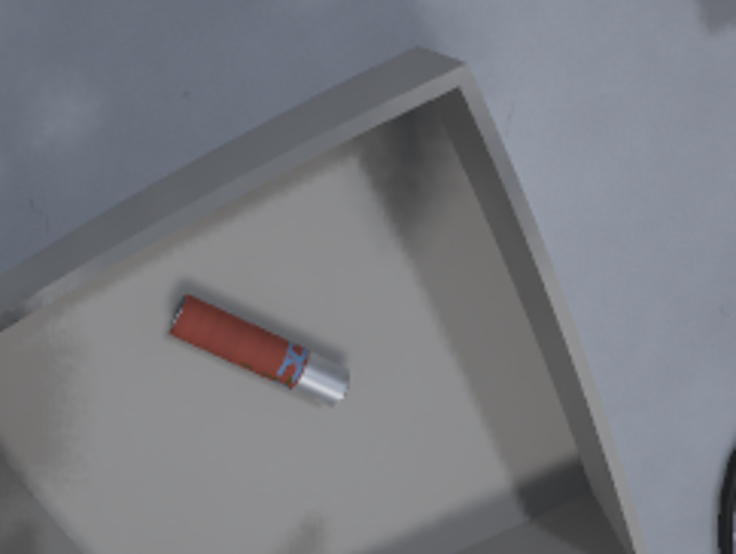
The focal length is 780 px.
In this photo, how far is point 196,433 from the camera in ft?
0.65

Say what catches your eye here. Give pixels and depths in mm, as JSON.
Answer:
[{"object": "battery", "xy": [260, 351], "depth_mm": 179}, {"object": "tray", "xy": [244, 488], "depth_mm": 204}]

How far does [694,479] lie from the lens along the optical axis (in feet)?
0.74

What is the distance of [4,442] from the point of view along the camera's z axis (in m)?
0.19

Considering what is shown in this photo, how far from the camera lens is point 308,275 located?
0.607 feet

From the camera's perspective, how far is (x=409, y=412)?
202 millimetres

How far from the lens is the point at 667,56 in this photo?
0.18 meters

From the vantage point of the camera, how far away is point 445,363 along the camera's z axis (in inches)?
7.79

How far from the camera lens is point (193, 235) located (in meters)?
0.18
